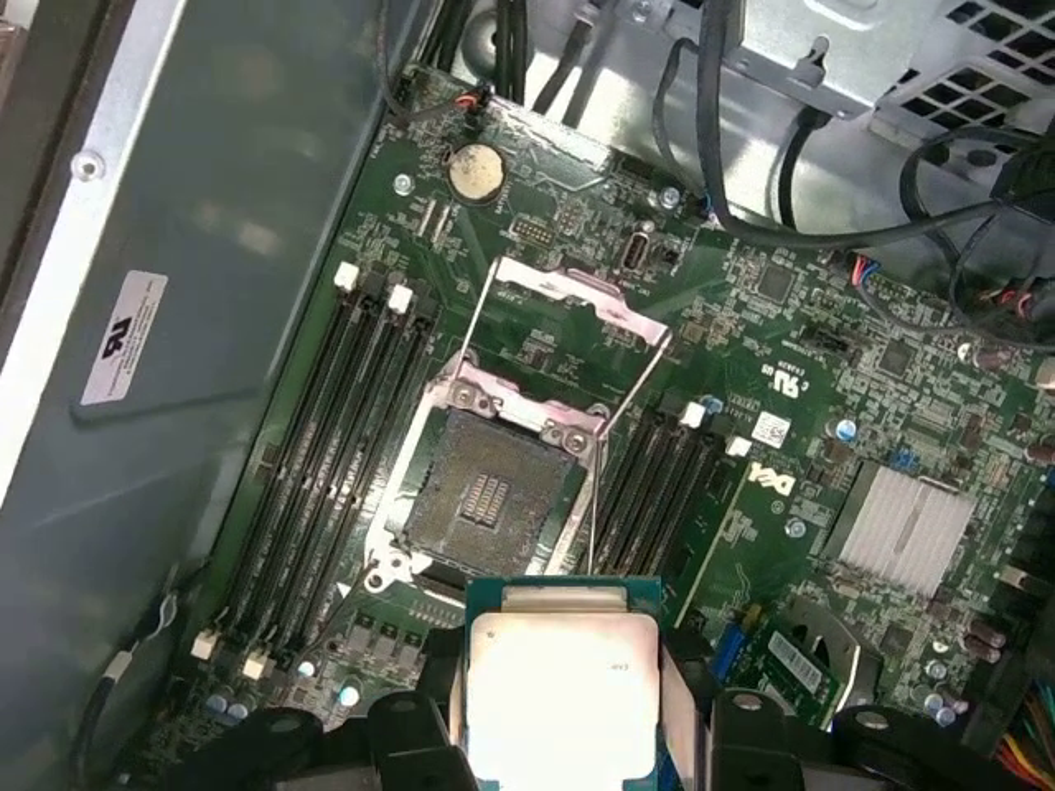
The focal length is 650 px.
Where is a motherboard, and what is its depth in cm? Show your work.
Pixel: (548, 374)
Edges: (265, 416), (965, 686)
Size in the image = √((965 - 265)² + (686 - 416)²) = 750 px
Actual size ≈ 31.1 cm
Distance from the camera = focal length · actual size / size in the image = 650 · 31.1 / 750 = 27.0 cm
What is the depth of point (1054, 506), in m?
0.270
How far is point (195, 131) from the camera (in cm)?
13.0
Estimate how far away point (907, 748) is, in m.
0.094
